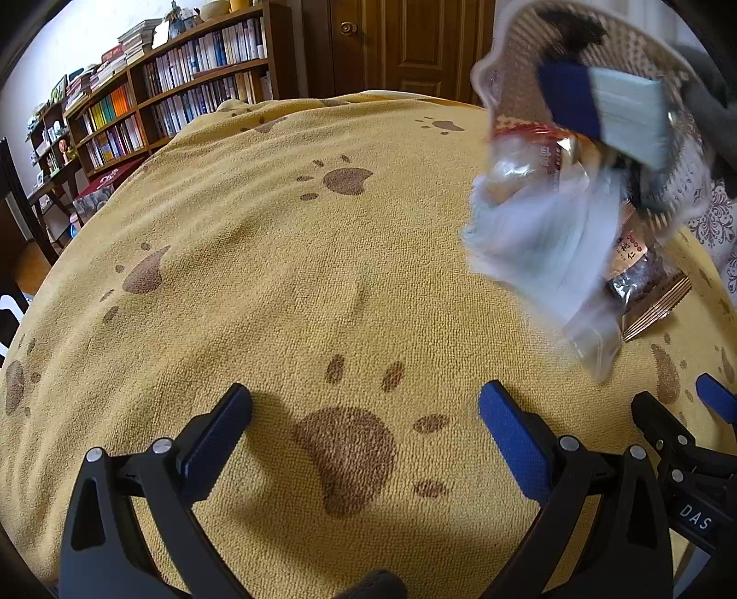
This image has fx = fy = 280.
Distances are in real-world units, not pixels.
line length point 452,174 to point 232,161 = 20.2 cm
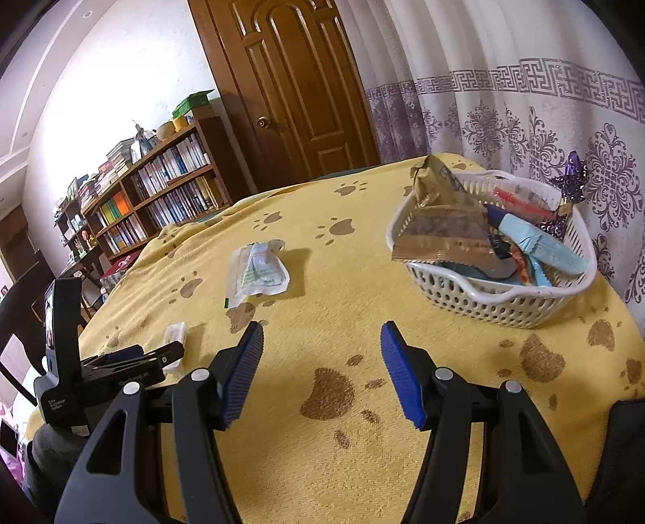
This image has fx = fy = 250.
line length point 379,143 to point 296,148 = 50.9 cm
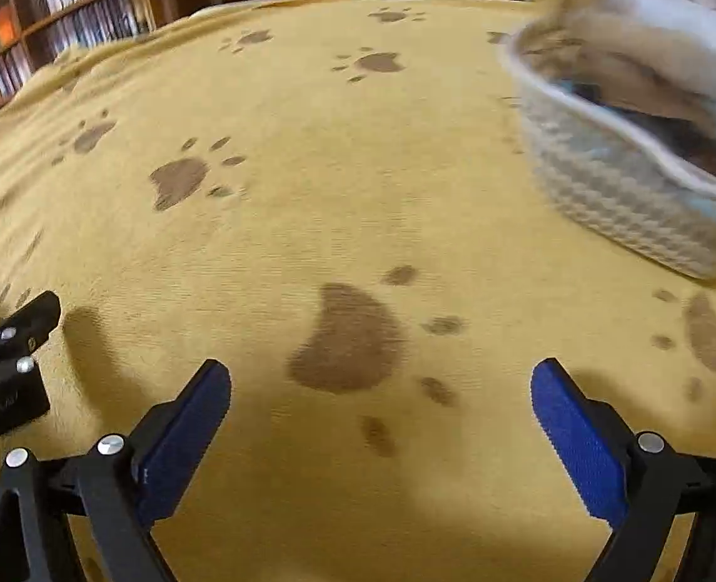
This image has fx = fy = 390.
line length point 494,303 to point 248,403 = 9.8 cm
